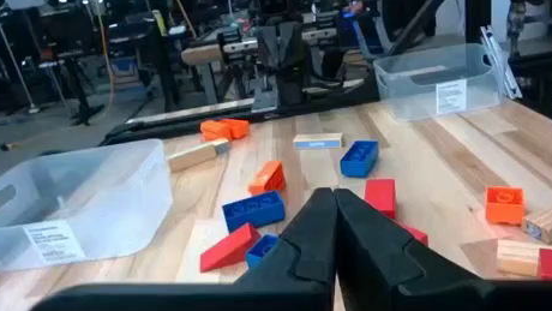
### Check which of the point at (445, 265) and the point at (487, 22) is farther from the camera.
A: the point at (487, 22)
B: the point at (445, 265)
A: the point at (487, 22)

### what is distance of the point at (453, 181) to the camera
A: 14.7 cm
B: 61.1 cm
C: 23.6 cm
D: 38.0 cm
D: 38.0 cm

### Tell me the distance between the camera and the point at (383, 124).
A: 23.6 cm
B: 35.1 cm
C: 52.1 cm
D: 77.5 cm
C: 52.1 cm

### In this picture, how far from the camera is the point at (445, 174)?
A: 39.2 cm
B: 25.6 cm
A: 39.2 cm

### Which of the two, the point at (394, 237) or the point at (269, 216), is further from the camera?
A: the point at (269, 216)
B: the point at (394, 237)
A: the point at (269, 216)

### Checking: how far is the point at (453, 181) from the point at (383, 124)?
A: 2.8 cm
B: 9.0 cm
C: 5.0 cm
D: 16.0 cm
D: 16.0 cm

